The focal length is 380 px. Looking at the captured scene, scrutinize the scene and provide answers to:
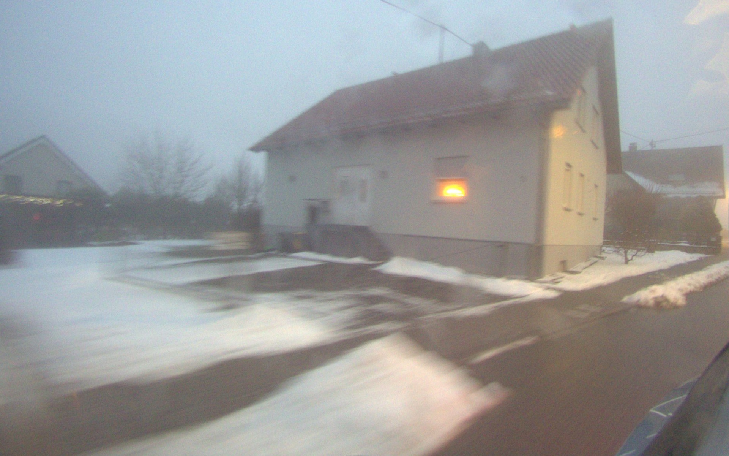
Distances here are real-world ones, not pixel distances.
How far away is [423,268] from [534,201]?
3548mm

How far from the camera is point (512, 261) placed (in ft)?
35.2

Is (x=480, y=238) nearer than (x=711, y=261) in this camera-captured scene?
Yes

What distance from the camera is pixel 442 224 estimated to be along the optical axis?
40.1 ft

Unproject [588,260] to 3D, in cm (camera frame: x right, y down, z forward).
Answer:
(860, 134, 1419)

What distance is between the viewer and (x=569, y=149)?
38.1ft

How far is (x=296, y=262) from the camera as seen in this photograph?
40.3 feet

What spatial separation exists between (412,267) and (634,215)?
19237 mm

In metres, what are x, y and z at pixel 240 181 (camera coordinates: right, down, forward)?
(-10.51, -3.59, 33.15)

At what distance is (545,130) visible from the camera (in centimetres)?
1019

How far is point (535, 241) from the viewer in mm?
9828

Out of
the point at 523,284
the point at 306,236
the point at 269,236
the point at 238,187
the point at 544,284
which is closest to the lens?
the point at 523,284

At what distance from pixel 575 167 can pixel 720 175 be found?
30.4m

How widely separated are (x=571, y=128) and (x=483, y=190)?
3451 millimetres

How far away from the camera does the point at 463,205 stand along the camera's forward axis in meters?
11.8

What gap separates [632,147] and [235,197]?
39.4 metres

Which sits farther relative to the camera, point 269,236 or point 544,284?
point 269,236

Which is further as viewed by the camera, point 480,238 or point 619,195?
point 619,195

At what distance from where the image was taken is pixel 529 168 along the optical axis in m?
10.5

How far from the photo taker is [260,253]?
1560cm

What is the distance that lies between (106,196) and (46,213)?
4400 mm

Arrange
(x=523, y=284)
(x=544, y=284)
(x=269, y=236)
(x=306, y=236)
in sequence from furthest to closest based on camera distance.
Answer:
1. (x=269, y=236)
2. (x=306, y=236)
3. (x=544, y=284)
4. (x=523, y=284)

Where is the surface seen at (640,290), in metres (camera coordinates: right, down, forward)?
(6.02, 1.37, 8.08)
